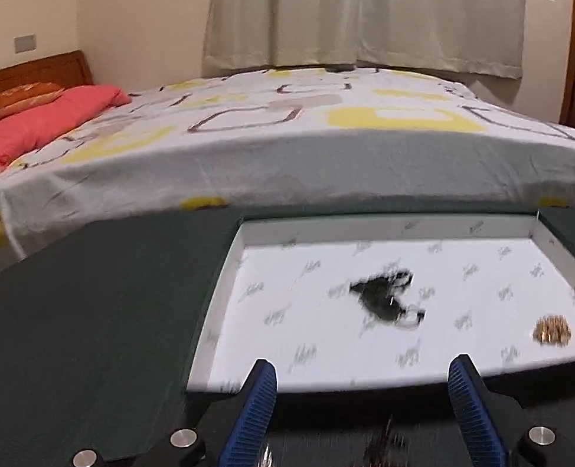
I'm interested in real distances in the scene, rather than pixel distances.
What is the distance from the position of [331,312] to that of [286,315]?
0.036 m

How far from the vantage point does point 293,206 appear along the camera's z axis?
52.6 cm

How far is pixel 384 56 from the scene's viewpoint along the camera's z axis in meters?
1.652

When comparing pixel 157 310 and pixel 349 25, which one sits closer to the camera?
pixel 157 310

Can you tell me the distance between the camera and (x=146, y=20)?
1.726 meters

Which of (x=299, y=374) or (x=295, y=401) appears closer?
(x=295, y=401)

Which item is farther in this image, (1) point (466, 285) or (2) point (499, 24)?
(2) point (499, 24)

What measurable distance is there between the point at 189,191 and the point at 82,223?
0.229m

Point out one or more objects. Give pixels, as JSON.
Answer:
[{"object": "black cord necklace", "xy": [388, 293]}, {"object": "gold chain", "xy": [552, 331]}, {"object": "dark tabletop", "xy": [34, 352]}]

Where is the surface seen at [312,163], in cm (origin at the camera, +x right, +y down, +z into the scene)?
(3.5, -10.4, 53.2)

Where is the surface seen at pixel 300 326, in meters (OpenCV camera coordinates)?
(0.009, 0.072, 0.274)

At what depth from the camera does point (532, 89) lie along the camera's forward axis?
1637mm

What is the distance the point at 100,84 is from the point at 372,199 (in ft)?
6.947

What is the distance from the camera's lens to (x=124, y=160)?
58.0 cm

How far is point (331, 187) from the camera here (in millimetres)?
533

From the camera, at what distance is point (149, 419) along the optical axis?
21.2 cm

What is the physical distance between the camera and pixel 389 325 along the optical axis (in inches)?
10.34

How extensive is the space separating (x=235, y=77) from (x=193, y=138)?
124.9 centimetres
